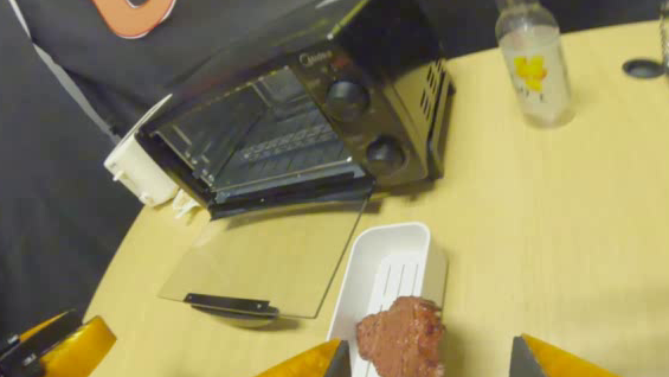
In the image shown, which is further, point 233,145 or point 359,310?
point 233,145

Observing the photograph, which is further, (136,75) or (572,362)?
(136,75)

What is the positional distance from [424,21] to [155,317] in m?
0.624

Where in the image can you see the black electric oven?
(306, 110)

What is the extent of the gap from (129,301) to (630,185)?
793mm

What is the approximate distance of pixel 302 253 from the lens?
413mm

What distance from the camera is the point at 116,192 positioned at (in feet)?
2.847

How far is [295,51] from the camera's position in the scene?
28.7 cm

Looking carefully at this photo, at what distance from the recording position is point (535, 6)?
26.4cm

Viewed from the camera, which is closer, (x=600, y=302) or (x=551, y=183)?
(x=600, y=302)

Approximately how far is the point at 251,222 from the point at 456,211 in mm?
299

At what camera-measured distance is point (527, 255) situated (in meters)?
0.256

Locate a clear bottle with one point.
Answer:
(532, 43)

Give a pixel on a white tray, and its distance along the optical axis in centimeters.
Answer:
(390, 276), 30.5 centimeters

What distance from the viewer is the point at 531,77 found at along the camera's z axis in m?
0.302

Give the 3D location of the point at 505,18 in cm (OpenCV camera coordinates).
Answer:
(14.3, -17.6, 28.3)

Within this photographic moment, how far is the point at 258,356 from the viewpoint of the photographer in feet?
1.140

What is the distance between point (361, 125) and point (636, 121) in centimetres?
26.7

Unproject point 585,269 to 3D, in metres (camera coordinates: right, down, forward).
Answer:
(0.173, 0.065, 0.218)

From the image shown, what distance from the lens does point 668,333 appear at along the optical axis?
148 mm
